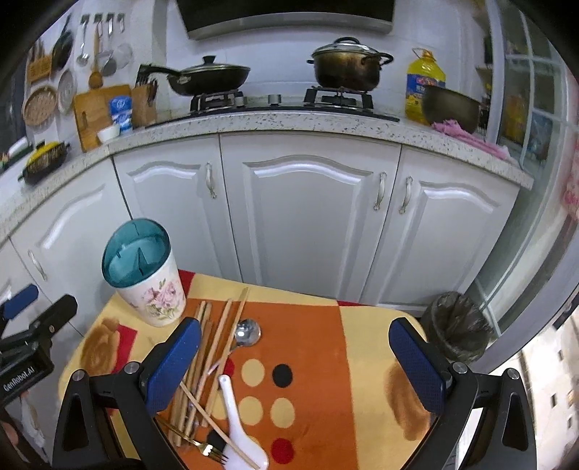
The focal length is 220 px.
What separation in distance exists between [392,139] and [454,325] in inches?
28.60

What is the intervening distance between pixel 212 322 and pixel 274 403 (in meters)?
0.16

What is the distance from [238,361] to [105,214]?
714mm

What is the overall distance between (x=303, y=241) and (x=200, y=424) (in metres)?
0.55

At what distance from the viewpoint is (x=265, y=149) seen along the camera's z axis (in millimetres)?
493

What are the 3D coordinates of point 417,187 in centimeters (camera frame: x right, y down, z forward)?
(32.2, -17.5, 48.5)

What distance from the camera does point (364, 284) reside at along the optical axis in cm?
74.6

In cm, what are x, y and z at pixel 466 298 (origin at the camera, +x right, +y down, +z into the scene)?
(67.1, 16.3, 65.3)

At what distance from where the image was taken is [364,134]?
1.345 feet

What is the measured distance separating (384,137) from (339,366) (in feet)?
1.48

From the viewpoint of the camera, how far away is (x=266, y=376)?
0.873 ft

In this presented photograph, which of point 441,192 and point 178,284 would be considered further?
point 441,192

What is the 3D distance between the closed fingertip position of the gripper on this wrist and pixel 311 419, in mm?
188

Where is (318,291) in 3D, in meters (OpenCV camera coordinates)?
(0.100, 0.127, 0.806)

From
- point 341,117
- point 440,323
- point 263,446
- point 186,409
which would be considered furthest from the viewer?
point 440,323

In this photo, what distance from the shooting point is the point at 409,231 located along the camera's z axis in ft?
1.88

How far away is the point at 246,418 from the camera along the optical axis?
0.22 metres

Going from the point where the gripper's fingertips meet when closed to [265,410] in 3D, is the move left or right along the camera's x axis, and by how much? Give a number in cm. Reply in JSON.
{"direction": "left", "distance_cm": 3.4}

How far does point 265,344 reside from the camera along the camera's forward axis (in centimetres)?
30.4

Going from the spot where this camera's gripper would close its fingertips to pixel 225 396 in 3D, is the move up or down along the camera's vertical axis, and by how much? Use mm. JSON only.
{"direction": "down", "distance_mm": 142}

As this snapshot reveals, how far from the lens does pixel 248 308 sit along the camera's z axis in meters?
0.35

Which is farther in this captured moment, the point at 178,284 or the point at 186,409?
the point at 178,284

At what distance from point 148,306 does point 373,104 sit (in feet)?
3.48

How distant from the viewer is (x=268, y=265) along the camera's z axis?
0.76 m

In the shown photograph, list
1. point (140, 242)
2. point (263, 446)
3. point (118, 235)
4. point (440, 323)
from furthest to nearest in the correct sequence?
1. point (440, 323)
2. point (140, 242)
3. point (118, 235)
4. point (263, 446)

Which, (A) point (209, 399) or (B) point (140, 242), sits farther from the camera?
(B) point (140, 242)

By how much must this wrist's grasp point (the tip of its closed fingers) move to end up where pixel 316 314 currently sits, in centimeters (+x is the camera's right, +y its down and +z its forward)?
(3.8, 5.5, 21.5)
